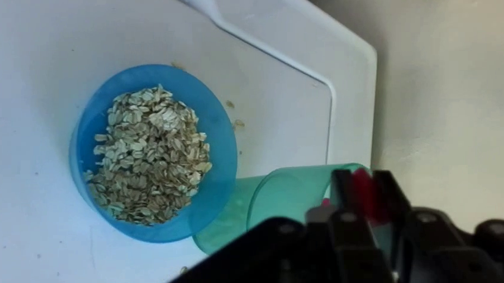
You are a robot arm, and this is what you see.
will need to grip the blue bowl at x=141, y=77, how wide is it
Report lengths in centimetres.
11.7 cm

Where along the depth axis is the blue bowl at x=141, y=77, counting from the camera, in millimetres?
Close to 298 mm.

